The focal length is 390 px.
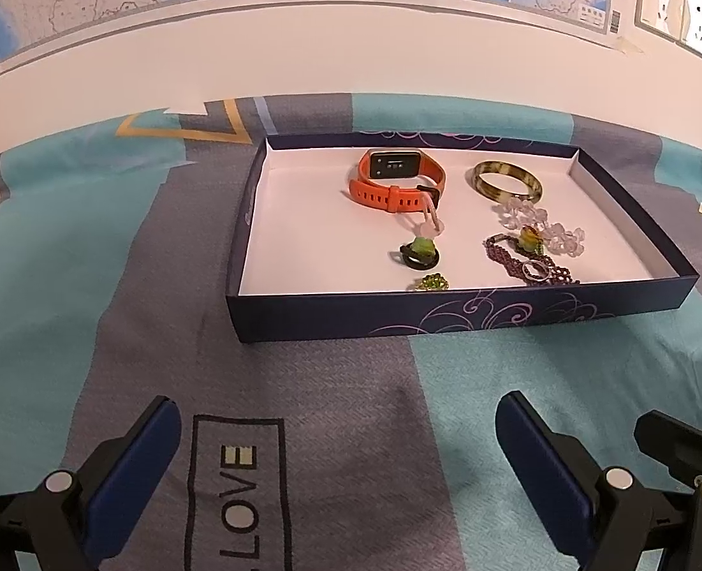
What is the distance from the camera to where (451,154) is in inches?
12.54

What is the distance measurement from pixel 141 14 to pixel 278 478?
401 mm

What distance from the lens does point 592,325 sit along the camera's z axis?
0.199m

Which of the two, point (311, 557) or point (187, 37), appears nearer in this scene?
point (311, 557)

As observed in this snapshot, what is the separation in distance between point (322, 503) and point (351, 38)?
1.209 ft

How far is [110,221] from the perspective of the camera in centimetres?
26.2

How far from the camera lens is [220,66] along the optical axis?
322 millimetres

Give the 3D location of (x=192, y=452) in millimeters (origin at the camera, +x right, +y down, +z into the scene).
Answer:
(-65, 69, 142)

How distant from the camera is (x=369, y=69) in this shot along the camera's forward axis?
34.1 cm

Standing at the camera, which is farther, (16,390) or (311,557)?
(16,390)

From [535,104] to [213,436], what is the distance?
434 millimetres

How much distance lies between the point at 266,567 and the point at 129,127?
389mm

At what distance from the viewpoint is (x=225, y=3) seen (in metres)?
0.281

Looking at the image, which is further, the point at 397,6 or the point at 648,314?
the point at 397,6

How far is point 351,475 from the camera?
0.141 m

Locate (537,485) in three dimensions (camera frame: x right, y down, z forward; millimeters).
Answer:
(47, 49, 80)

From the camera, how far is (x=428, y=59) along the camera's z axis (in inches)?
13.27
